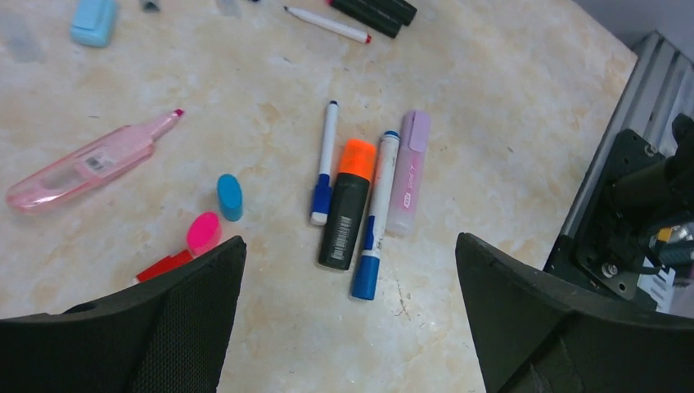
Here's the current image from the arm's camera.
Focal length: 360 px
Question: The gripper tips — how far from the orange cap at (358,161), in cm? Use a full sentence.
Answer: The distance separating the orange cap at (358,161) from the fingertips is 14.5 centimetres.

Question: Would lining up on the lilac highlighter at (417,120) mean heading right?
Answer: yes

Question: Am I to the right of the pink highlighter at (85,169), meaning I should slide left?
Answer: yes

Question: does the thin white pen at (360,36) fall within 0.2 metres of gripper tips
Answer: no

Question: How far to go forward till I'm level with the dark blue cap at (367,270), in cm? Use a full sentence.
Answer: The along-axis distance from the fingertips to the dark blue cap at (367,270) works out to 4.6 centimetres.

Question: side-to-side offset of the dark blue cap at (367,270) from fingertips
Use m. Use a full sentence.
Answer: The lateral shift required before the jaws line up with the dark blue cap at (367,270) is 0.011 metres to the right.

